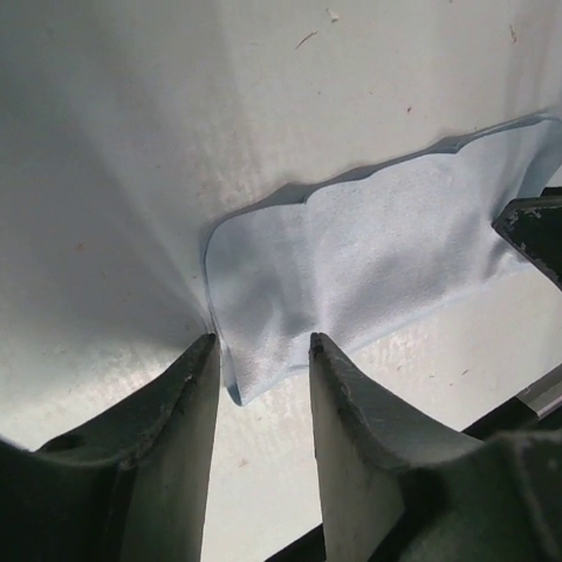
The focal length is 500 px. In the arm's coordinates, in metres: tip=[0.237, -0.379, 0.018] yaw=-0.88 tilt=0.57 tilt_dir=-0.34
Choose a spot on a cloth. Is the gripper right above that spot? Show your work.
Cloth: pixel (342, 264)
Where the gripper would land: (250, 329)
Offset right in the image ~ 0.032 m
Offset up in the image ~ 0.014 m
Image right, in the arm's axes = (cos(yaw), sin(yaw)) = (cos(-0.88), sin(-0.88)) = (0.637, -0.771)
Image up, in the arm's axes = (-sin(yaw), cos(yaw)) = (0.771, 0.637)
Move = offset right * image right + offset up * image up = 0.032 * (0.637, -0.771) + 0.014 * (0.771, 0.637) = (0.031, -0.016) m
Goal = tip + move = (0.237, -0.379) + (0.031, -0.016) = (0.268, -0.395) m
Distance to move = sqrt(0.031**2 + (-0.016)**2) = 0.035 m
Lined up (within 0.02 m)? 0.035 >= 0.02, so no
